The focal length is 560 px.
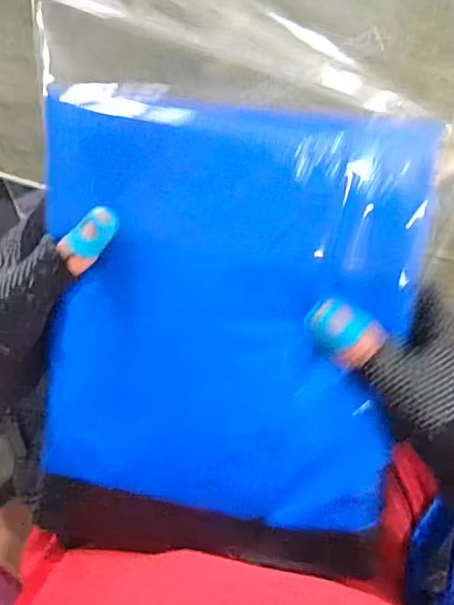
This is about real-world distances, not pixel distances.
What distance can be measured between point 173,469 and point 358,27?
29.1 centimetres

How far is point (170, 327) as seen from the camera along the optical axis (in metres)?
0.304

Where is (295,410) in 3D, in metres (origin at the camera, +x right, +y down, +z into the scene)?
(0.035, 0.057, 0.286)

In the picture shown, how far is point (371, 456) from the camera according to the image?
27.6 centimetres

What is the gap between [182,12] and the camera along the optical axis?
349 millimetres

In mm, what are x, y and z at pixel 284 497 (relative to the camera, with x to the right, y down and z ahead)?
(30, 103, 290)

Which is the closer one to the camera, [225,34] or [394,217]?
[394,217]

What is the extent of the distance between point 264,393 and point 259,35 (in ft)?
0.736

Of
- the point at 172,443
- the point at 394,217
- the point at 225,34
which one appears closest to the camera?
the point at 394,217

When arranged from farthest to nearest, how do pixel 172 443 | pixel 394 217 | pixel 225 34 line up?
1. pixel 225 34
2. pixel 172 443
3. pixel 394 217

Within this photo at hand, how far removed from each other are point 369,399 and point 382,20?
23.9 centimetres

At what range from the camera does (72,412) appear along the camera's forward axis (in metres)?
0.304

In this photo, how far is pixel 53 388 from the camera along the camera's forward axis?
0.984 ft

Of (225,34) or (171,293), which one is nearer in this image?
(171,293)

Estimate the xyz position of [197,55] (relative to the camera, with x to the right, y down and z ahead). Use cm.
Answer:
(-1.8, -15.2, 34.8)

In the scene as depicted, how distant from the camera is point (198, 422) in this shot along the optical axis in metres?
0.303

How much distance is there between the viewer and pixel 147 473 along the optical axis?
30.6cm

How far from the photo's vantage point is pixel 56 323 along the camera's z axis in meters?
0.299

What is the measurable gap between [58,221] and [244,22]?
0.176 metres

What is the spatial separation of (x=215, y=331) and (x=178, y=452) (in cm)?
7.0

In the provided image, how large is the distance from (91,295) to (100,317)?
0.043ft

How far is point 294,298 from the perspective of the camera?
28.6 centimetres
